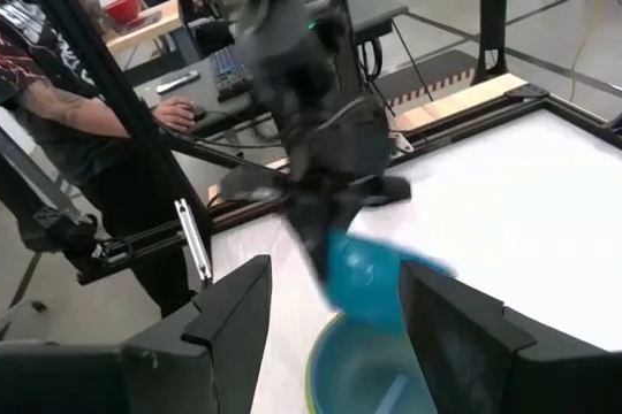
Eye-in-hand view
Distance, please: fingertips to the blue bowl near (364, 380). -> Roughly 361 millimeters.
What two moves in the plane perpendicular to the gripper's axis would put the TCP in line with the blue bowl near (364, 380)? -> Right: 62 millimeters and down: 272 millimeters.
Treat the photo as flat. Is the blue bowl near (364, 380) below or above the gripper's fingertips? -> Below.
